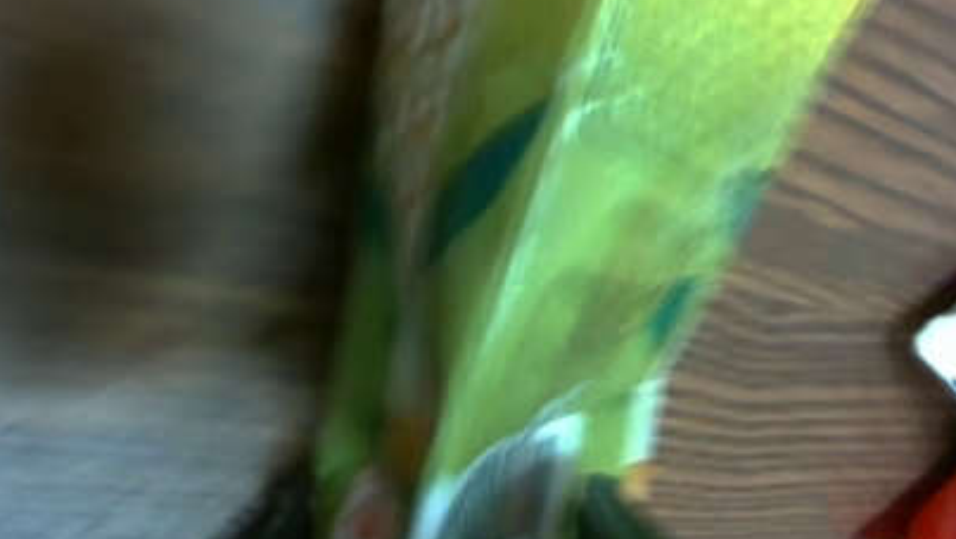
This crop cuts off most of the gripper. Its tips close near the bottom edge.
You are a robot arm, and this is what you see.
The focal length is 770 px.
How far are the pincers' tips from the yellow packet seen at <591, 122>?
5.2 cm
